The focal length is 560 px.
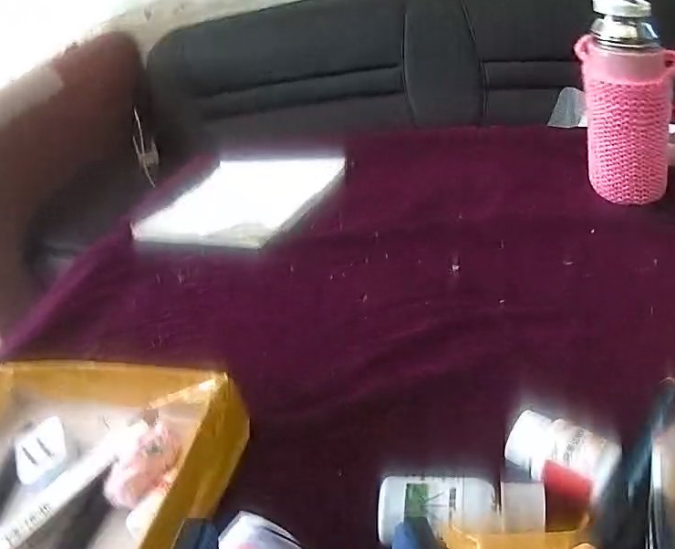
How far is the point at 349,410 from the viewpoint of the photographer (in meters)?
0.336

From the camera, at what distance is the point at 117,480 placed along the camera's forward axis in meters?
0.281

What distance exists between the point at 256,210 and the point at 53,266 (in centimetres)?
101.8

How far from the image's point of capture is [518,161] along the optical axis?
1.840ft

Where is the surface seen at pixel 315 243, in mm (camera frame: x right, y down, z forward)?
(-20, -28, 508)

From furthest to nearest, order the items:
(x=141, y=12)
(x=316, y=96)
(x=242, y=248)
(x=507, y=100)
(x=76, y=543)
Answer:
1. (x=141, y=12)
2. (x=316, y=96)
3. (x=507, y=100)
4. (x=242, y=248)
5. (x=76, y=543)

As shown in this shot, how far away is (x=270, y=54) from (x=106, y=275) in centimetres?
113.2

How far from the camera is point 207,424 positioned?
297 mm

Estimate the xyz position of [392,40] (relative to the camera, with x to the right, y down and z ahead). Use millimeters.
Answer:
(147, -619, 1383)

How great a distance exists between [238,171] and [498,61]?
0.917 meters

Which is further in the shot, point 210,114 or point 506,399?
point 210,114

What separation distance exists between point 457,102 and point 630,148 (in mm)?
970

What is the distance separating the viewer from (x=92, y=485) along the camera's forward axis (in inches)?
11.63

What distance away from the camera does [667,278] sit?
376 mm

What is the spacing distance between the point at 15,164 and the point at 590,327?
144.7 cm

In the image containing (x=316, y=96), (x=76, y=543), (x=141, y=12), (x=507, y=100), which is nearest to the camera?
(x=76, y=543)

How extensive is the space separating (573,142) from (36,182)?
1355 millimetres

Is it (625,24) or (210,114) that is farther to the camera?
(210,114)

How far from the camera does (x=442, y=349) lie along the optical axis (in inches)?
14.29

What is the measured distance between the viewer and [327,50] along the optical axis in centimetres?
144.2

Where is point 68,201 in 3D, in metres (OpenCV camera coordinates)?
(-0.746, -0.233, 1.459)

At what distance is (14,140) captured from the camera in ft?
4.290

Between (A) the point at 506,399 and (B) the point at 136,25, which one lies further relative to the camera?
(B) the point at 136,25
